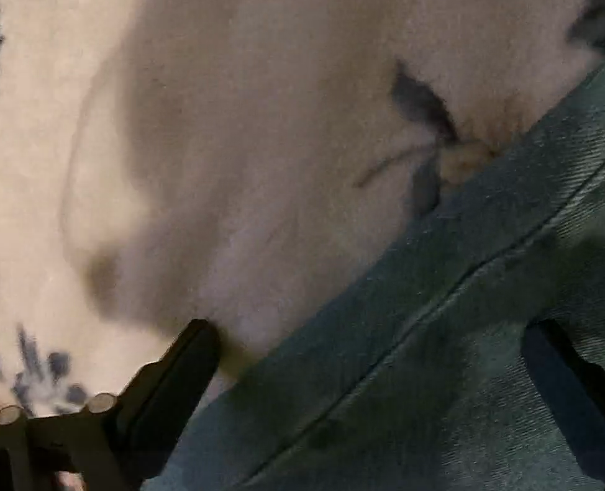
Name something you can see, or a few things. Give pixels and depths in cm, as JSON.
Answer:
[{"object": "floral blanket", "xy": [274, 71], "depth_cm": 8.2}]

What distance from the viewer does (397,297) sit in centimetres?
9.4

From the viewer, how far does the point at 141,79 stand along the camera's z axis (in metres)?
0.09

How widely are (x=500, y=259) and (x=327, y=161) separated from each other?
1.92 inches

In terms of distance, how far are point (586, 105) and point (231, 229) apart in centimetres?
9.6

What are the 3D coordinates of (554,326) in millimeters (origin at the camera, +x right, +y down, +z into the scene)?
(66, 23, 83)

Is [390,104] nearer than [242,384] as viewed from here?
Yes

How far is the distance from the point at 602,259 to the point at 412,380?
0.06 m

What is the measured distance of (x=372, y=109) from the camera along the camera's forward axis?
0.08m

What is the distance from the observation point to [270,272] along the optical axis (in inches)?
3.85

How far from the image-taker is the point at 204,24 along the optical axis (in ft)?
0.27

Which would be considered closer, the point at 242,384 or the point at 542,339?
the point at 542,339

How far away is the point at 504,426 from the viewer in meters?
0.10

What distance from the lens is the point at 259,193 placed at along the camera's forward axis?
3.58 inches

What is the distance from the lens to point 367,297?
9.6 cm

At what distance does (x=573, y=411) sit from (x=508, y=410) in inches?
1.29

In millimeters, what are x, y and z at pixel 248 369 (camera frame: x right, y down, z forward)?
(-17, 38, 112)
